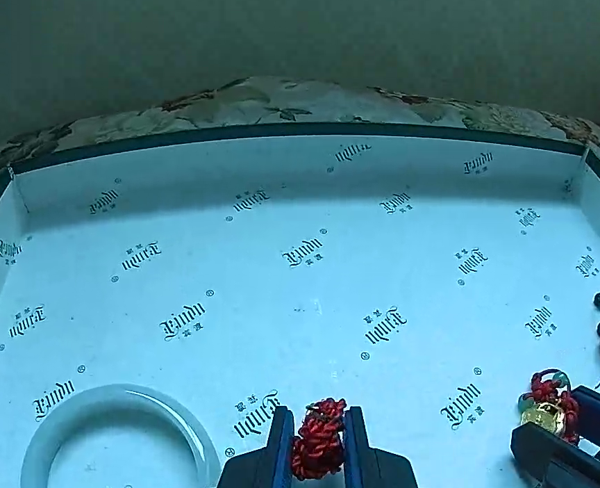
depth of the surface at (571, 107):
46.2 centimetres
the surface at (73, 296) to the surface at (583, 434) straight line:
20.9 centimetres
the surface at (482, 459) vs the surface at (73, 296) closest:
The surface at (482, 459)
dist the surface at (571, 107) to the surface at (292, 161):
46.0 centimetres
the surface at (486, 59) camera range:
41.3 centimetres
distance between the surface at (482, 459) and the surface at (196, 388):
10.3 centimetres
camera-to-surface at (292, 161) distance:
20.9 centimetres
